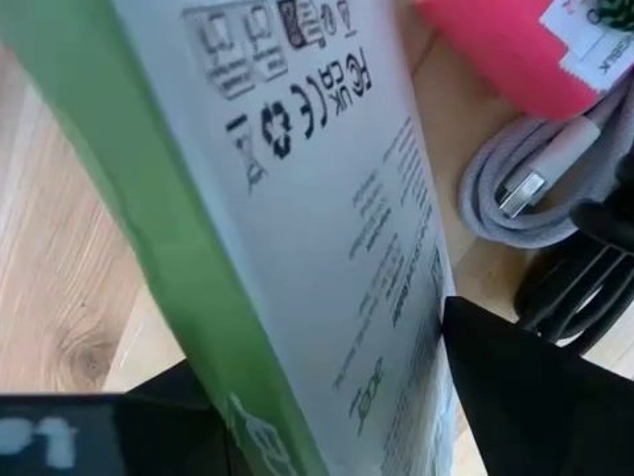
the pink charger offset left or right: 2.9cm right.
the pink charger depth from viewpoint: 8.0cm.
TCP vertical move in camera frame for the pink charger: Up.
